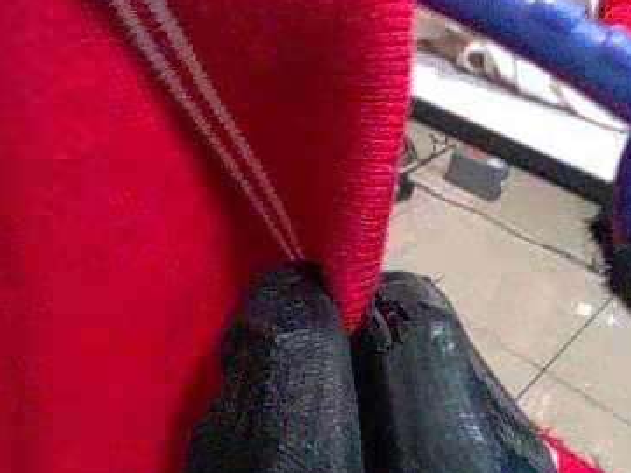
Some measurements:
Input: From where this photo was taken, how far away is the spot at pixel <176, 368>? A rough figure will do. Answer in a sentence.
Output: The spot at pixel <176, 368> sits about 4 in away.
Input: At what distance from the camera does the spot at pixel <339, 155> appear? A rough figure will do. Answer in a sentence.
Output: Its depth is about 3 in.
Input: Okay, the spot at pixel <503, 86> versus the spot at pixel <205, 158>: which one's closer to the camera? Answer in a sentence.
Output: The nearer one is the spot at pixel <205, 158>.
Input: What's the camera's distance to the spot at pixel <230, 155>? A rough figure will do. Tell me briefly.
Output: Estimated at 4 in.
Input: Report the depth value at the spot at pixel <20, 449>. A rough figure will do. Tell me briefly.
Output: 5 in from the camera.
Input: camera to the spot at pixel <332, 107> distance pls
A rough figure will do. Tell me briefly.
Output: About 3 in.
